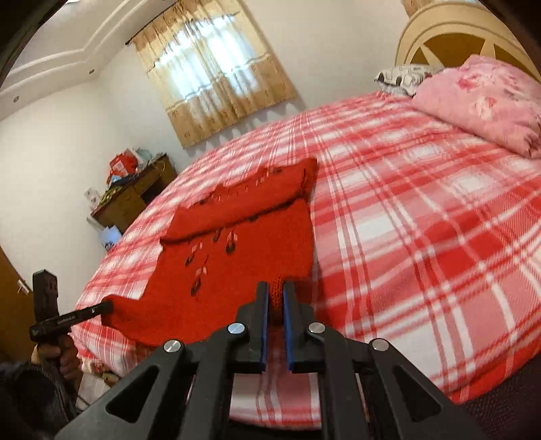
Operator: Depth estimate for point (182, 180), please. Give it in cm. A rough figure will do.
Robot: 113 cm
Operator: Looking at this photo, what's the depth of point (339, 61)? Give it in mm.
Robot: 1574 mm
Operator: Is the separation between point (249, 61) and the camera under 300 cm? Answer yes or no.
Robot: Yes
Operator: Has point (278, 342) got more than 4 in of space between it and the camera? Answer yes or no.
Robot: Yes
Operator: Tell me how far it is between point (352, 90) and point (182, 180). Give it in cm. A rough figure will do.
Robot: 200 cm
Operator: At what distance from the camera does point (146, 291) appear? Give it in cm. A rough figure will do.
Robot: 37 cm
